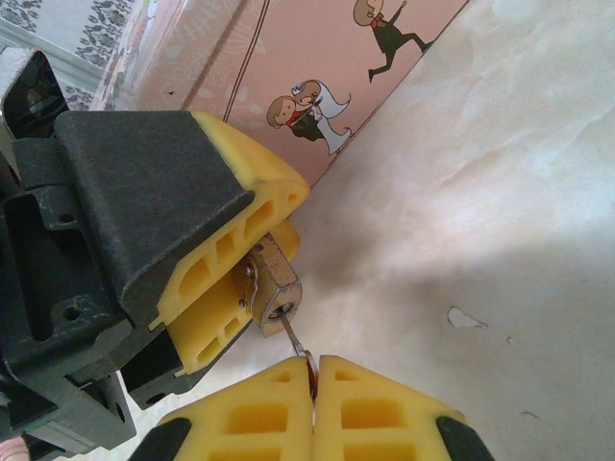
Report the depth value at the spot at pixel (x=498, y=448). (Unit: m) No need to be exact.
0.09m
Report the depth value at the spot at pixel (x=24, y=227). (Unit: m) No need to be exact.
0.09m
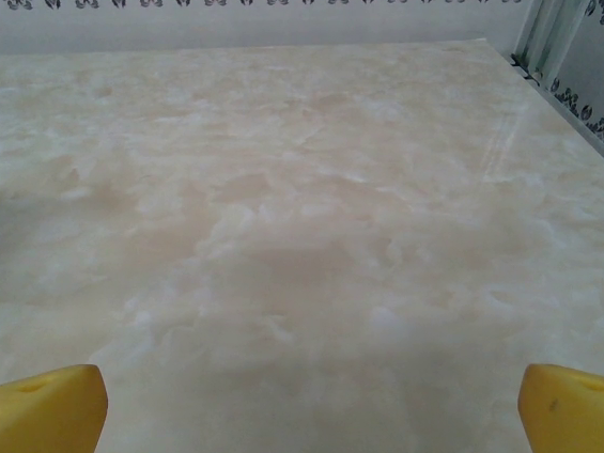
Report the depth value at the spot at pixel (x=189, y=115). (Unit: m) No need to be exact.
0.33m
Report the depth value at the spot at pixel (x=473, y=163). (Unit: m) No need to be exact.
0.29m
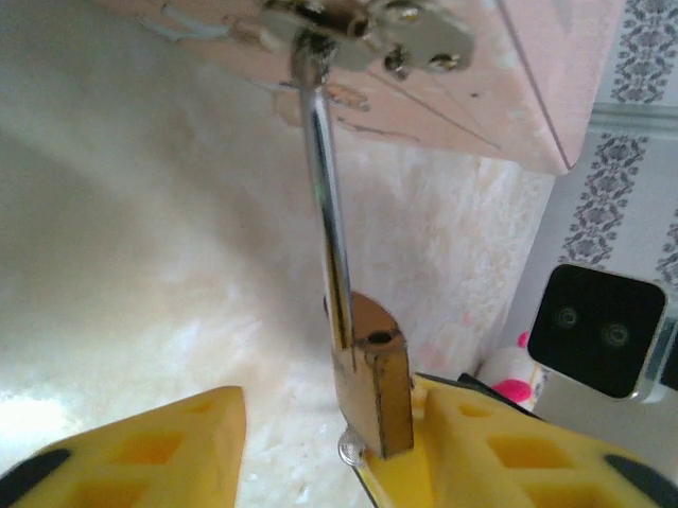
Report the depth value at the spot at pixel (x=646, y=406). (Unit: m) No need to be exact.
0.14m
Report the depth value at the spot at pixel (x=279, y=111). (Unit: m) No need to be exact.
0.15m
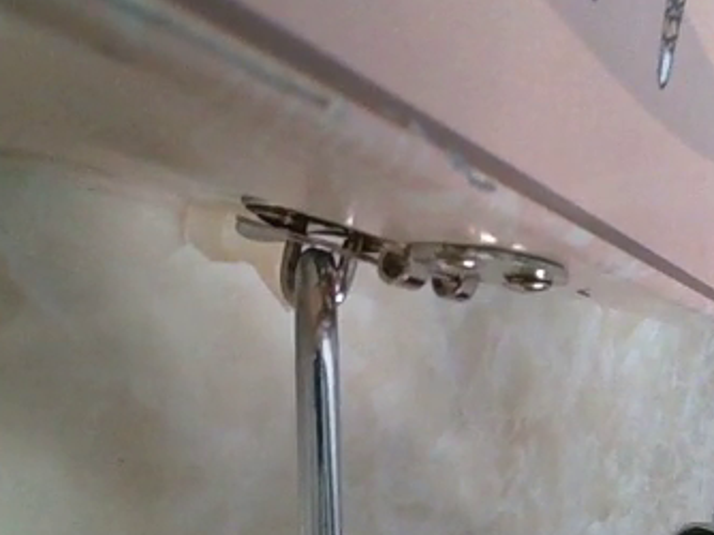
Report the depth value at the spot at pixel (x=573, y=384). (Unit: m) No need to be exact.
0.33m
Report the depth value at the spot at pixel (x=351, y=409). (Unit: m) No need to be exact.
0.20m
